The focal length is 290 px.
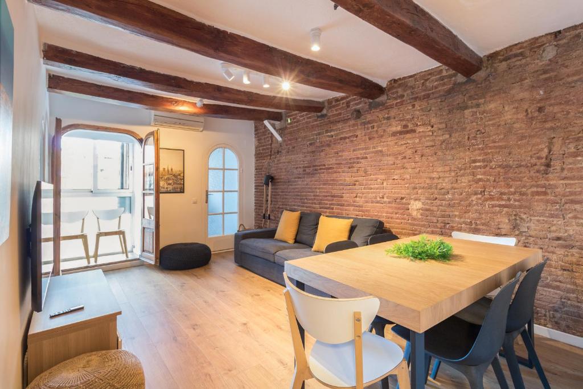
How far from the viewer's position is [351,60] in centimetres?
319

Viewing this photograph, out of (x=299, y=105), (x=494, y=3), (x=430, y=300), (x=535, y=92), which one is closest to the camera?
(x=430, y=300)

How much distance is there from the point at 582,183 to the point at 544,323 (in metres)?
1.32

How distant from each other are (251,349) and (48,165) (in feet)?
11.1

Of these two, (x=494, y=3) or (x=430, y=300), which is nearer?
(x=430, y=300)

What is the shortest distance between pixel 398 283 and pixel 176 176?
4848 mm

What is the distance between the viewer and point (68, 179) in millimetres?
5781

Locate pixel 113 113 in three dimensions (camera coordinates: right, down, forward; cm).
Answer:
(-294, -134, 480)

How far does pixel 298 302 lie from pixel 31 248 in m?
1.55

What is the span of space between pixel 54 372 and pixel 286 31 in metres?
2.85

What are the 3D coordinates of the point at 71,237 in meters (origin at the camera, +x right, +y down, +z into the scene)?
(-3.71, 0.73, 4.90)

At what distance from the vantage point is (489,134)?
2.97m

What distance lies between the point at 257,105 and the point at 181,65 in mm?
1352

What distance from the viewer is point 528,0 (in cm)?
215

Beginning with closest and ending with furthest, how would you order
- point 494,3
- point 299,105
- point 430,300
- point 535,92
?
1. point 430,300
2. point 494,3
3. point 535,92
4. point 299,105

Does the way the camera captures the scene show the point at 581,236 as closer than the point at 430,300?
No

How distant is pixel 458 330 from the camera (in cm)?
166

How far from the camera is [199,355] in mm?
2355

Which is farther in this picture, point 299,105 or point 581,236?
point 299,105

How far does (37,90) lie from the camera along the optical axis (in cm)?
232

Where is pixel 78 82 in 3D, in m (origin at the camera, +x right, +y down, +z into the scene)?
(-2.74, -1.44, 3.74)

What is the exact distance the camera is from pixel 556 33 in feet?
8.48

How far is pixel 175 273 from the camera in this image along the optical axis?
457 cm
